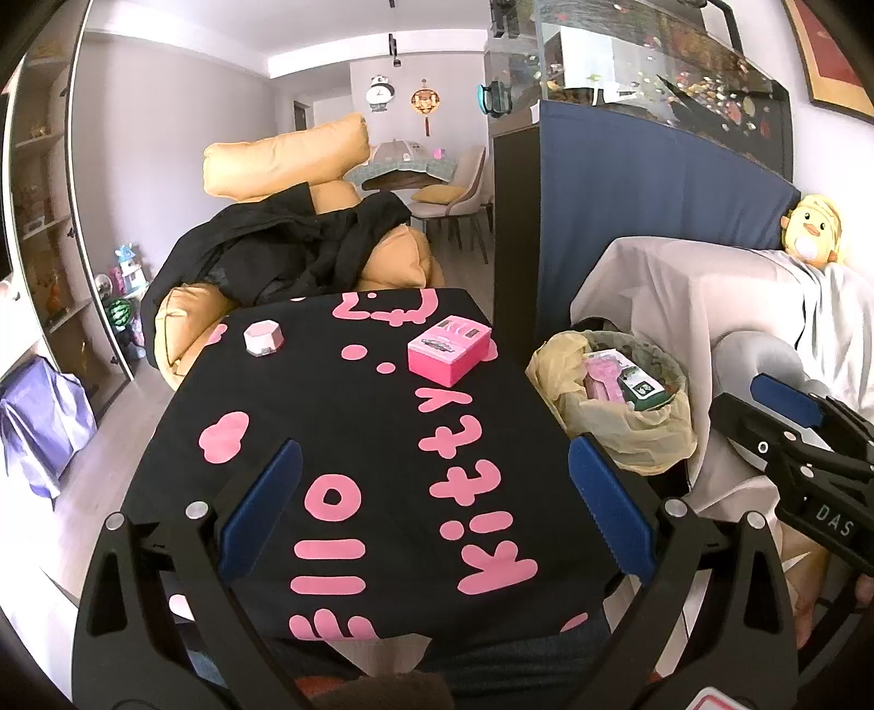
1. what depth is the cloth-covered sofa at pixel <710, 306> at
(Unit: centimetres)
38.6 cm
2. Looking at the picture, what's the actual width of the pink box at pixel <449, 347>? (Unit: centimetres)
8.3 cm
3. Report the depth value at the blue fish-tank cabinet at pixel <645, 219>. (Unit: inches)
22.8 in
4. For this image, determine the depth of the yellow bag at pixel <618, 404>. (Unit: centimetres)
36.4 cm
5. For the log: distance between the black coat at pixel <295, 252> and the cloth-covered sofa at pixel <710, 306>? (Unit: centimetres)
90.1 cm
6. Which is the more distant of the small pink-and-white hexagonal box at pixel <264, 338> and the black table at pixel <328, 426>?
the small pink-and-white hexagonal box
